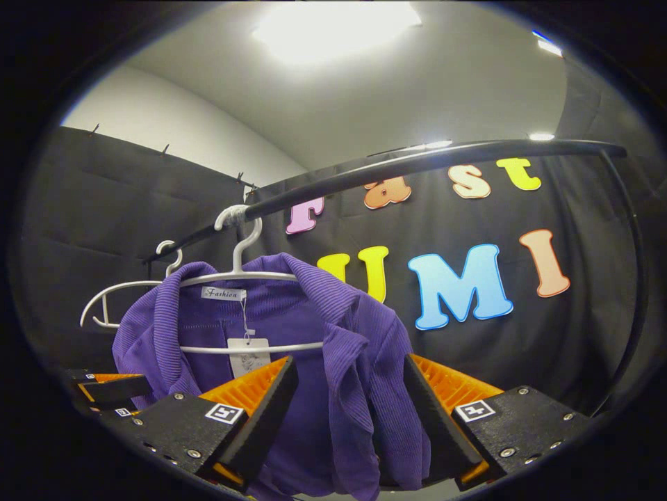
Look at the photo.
Camera distance of the point at (279, 325)?
Answer:
24.6 centimeters.
In this picture, how far from the camera is the point at (407, 267)?
Answer:
78.0 centimeters.
Estimate the camera's range to the point at (211, 179).
Answer:
119.6 centimeters.
